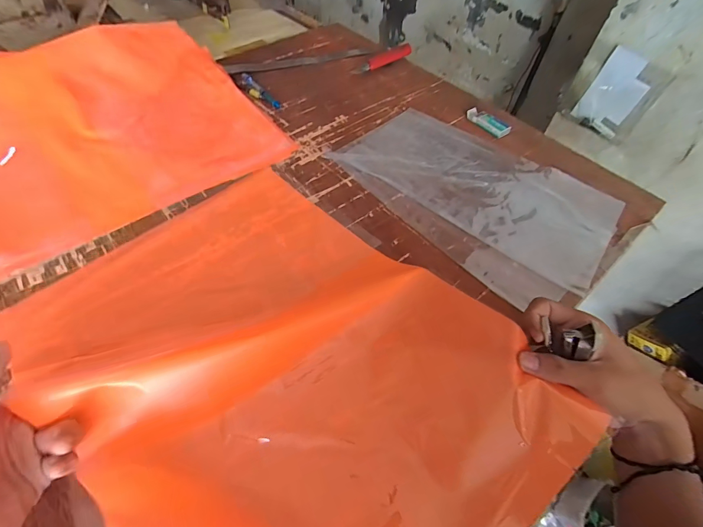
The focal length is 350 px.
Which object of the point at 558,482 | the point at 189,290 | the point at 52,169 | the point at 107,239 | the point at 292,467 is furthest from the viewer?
the point at 52,169

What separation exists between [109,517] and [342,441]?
0.170m

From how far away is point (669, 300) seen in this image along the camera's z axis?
76.9cm

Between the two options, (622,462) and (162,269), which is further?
(162,269)

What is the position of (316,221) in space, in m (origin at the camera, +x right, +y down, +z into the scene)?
(-0.046, -0.055, 0.462)

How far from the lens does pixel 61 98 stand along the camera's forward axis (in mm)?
555

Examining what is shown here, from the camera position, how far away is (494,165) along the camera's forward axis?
1.801ft

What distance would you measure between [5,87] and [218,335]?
21.48 inches

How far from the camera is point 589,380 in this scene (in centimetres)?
26.8

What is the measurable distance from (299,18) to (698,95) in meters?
0.834

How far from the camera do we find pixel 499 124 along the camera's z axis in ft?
1.947

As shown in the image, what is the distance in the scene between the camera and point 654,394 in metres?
0.276

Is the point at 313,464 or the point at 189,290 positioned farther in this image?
the point at 189,290

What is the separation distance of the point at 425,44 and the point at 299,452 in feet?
4.275

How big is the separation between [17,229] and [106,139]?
0.182m

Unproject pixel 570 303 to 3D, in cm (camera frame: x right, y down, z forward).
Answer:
(25.9, 4.7, 41.4)

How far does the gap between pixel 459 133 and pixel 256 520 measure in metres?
0.591

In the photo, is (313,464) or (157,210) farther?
(157,210)

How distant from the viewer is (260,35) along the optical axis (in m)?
0.792

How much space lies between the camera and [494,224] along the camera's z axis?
1.573ft

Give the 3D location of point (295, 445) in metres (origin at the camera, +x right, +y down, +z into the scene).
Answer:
(-0.049, 0.159, 0.307)

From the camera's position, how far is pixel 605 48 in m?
0.642

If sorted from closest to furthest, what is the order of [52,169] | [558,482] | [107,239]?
[558,482] < [107,239] < [52,169]
